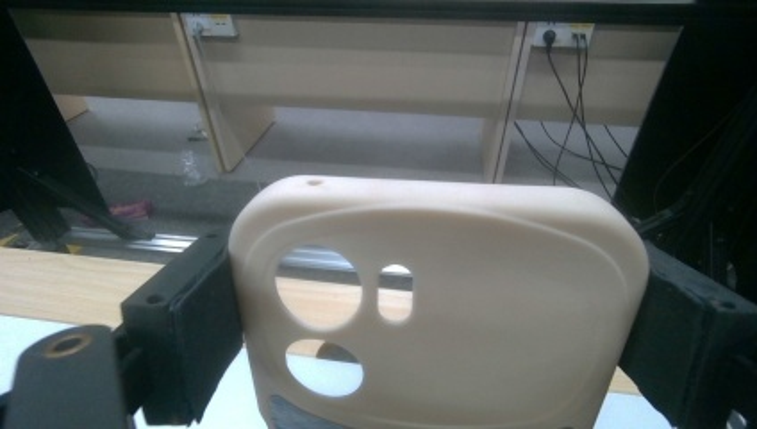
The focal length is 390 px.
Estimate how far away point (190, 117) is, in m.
2.22
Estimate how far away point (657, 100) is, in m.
1.00
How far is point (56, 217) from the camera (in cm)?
135.3
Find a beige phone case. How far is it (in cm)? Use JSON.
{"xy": [436, 302], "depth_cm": 7.6}
